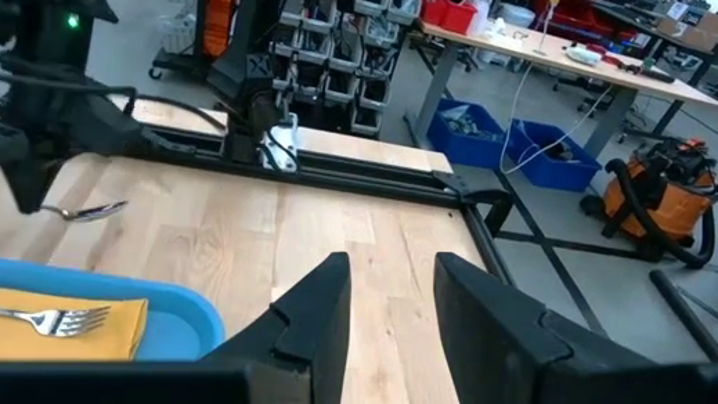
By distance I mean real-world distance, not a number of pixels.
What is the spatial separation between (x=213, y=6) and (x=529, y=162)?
2.07m

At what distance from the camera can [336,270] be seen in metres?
0.09

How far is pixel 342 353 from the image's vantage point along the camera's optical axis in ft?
0.29

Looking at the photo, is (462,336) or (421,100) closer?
(462,336)

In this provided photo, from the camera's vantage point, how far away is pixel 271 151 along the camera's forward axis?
69.3 cm

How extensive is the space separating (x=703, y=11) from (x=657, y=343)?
2.83 m

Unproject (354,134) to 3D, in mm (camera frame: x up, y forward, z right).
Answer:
(363, 2412, -25)

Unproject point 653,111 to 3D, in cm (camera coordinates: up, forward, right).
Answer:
(86.4, 427.8, 280.1)

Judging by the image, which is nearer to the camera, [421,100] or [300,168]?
[300,168]

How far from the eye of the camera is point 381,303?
538 mm

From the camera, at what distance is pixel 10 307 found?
38.9cm

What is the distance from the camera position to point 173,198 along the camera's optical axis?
1.915ft

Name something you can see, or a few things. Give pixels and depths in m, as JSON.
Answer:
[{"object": "bowl", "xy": [94, 208], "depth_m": 0.532}]

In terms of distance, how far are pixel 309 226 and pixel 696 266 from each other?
2723mm

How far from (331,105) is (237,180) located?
5.790ft

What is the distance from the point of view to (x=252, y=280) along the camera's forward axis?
51.3cm

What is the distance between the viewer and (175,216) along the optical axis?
0.56 metres

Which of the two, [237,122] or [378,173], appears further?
[378,173]
